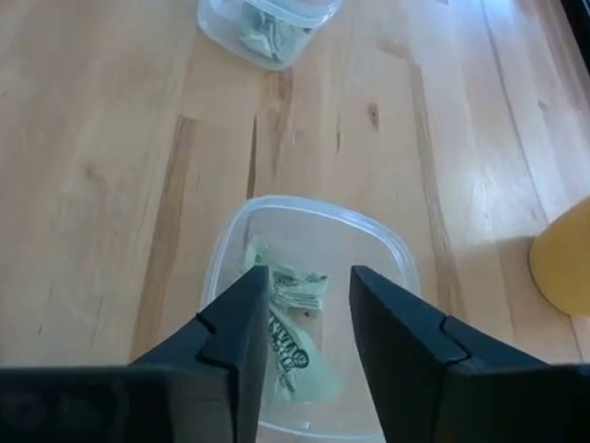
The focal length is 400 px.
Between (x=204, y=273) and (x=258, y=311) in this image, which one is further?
(x=204, y=273)

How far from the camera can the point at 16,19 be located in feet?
0.668

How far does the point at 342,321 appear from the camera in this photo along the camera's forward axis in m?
0.207

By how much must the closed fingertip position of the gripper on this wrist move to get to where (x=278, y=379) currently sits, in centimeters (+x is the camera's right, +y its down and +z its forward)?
(-1.4, 5.0, 6.3)

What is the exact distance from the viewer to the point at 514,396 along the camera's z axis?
0.160ft

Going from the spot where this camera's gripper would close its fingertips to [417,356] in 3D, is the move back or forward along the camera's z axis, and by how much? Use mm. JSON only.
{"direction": "back", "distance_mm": 38}

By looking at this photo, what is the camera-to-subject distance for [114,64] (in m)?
0.216

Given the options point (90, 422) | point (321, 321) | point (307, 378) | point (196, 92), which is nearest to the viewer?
point (90, 422)

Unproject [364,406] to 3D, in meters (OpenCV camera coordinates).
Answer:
(0.033, 0.089, 0.194)

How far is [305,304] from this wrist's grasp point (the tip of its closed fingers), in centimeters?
8.5

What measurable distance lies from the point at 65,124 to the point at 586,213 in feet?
0.968

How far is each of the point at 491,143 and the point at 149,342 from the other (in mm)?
286

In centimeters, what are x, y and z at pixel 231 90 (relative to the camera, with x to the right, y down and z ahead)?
(-3.8, -7.9, 24.0)

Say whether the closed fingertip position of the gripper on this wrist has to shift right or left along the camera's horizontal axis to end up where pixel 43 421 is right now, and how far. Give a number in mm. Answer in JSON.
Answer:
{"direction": "left", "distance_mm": 29}

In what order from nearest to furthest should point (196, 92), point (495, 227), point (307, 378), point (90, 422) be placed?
point (90, 422) < point (307, 378) < point (196, 92) < point (495, 227)

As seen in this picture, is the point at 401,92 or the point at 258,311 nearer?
the point at 258,311

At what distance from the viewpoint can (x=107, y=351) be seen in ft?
0.530

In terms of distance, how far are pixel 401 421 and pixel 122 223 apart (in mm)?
151

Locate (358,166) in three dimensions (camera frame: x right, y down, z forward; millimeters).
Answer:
(40, -35, 255)

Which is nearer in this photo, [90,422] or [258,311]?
[90,422]

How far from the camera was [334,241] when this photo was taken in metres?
0.176

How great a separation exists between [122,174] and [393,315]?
16.0cm

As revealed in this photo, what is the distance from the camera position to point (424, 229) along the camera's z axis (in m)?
0.255

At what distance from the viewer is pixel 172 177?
20.3cm

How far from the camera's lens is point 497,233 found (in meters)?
0.280

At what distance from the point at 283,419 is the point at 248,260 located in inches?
2.86

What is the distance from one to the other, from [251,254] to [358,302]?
0.074 metres
